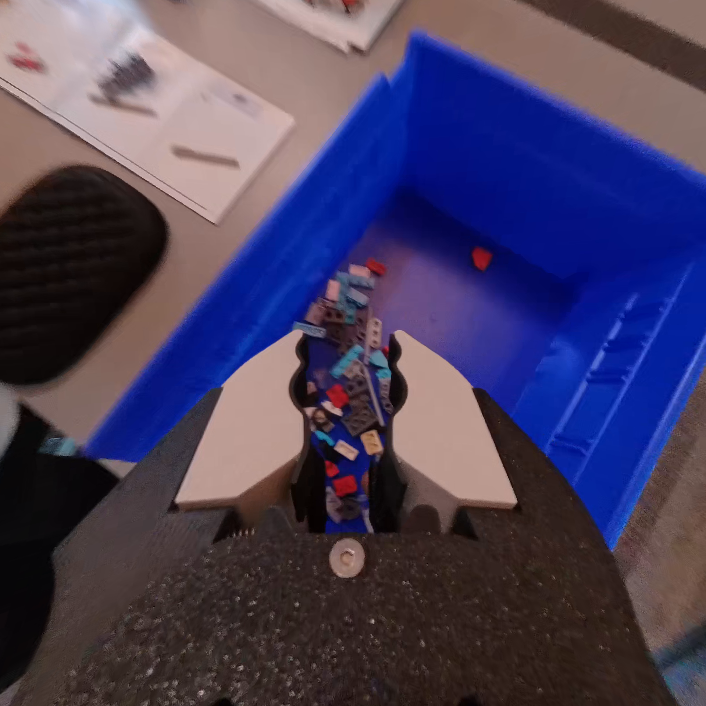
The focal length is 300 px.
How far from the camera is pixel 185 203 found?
262mm

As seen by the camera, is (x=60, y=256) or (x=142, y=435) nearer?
(x=142, y=435)

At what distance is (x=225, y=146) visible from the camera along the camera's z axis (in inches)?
10.67

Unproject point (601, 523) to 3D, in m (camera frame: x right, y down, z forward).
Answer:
(0.108, 0.074, 0.129)

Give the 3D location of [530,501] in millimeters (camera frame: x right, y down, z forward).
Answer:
(38, 32, 63)

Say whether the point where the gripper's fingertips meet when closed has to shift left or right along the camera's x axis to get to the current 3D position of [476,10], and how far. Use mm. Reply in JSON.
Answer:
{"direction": "right", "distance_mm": 124}

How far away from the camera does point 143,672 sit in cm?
3.8

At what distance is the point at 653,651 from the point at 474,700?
4.521 feet

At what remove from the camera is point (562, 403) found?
19.3 centimetres

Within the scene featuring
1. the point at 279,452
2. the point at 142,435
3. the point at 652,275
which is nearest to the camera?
the point at 279,452

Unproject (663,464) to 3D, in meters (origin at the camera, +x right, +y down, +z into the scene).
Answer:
(0.939, 0.337, 0.894)

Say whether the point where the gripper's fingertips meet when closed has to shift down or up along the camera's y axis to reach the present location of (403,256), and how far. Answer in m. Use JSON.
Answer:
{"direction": "up", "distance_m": 0.074}

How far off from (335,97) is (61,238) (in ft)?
0.874

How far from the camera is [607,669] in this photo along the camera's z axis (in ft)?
0.130

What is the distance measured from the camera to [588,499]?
140 millimetres

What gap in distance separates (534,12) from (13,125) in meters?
0.509

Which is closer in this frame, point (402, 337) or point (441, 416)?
point (441, 416)

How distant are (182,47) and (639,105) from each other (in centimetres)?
43.6

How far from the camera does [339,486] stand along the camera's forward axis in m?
0.218

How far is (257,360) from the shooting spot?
0.344ft

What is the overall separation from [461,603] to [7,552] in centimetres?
48.1

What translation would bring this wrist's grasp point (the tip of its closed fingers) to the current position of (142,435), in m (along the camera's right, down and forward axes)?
(-0.109, 0.052, 0.012)

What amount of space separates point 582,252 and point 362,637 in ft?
0.891

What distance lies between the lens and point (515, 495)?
2.52 inches

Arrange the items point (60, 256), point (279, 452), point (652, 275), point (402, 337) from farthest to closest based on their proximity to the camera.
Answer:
point (60, 256), point (652, 275), point (402, 337), point (279, 452)

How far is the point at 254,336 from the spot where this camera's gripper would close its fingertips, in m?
0.086

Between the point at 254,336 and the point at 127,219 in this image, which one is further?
the point at 127,219
